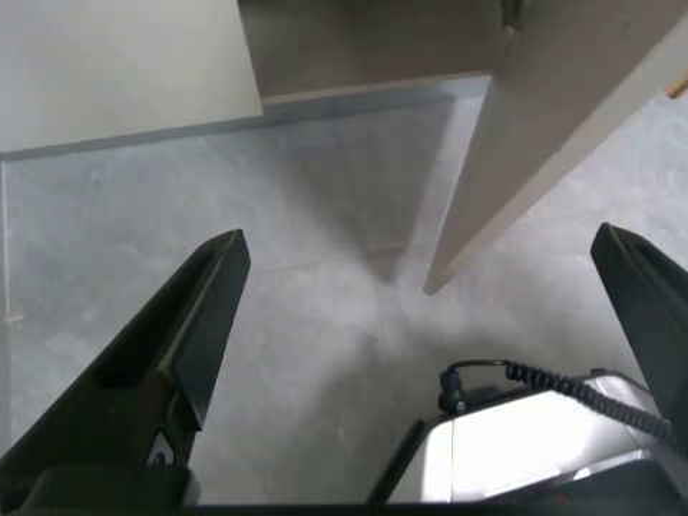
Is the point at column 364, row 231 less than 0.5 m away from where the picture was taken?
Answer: no
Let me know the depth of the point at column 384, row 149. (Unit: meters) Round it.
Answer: 0.80
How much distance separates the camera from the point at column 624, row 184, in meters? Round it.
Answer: 0.82
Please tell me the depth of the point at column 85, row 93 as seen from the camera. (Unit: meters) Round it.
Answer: 0.56
